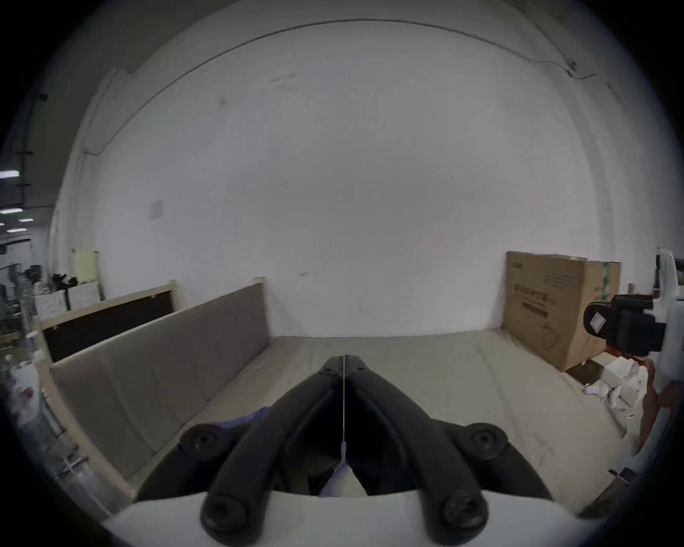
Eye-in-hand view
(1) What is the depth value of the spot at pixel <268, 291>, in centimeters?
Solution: About 119.5 cm.
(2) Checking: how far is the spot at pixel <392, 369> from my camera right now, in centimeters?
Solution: About 80.5 cm.
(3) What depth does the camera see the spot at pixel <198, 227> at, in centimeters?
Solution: About 118.1 cm.
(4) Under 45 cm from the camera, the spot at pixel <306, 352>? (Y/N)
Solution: N.
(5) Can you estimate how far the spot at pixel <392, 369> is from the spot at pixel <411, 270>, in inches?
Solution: About 21.5 in.
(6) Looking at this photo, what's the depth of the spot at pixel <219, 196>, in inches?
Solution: About 44.7 in.
